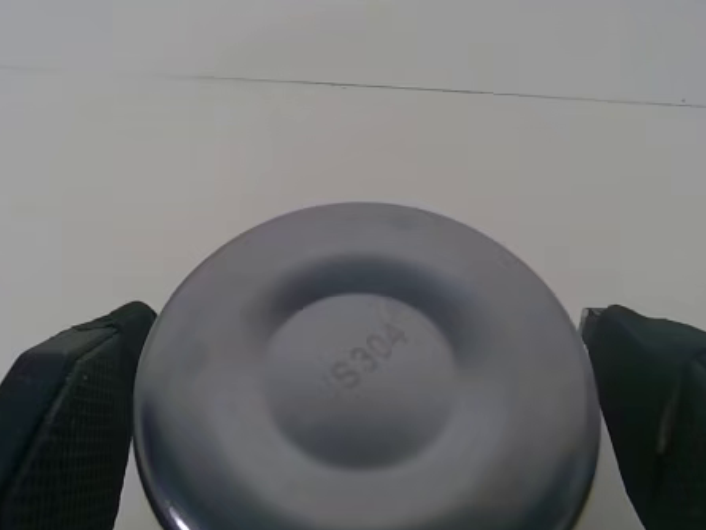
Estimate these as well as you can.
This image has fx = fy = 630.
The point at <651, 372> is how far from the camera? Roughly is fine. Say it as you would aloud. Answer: Seven centimetres
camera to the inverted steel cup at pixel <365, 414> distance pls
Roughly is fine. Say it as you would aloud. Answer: Seven centimetres
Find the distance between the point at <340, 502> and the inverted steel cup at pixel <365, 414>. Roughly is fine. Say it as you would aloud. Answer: One centimetre
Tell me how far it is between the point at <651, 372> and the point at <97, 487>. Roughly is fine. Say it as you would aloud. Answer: Seven centimetres
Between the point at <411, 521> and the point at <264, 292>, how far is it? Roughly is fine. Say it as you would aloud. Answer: Three centimetres
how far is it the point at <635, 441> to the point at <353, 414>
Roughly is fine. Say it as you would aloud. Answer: Four centimetres
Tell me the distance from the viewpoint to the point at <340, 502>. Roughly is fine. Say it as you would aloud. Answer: Six centimetres
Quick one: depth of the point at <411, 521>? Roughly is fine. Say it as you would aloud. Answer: Six centimetres
